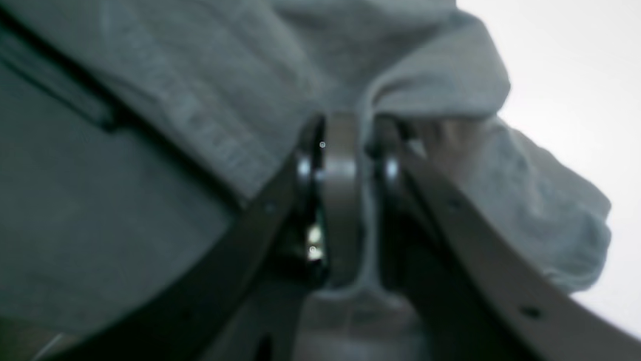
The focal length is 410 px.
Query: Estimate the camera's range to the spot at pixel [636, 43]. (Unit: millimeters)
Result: Roughly 261 mm.
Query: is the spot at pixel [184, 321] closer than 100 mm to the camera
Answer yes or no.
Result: Yes.
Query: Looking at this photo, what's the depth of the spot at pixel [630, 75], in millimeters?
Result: Roughly 260 mm.
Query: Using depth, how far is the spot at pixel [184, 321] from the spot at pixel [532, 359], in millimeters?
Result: Roughly 45 mm.
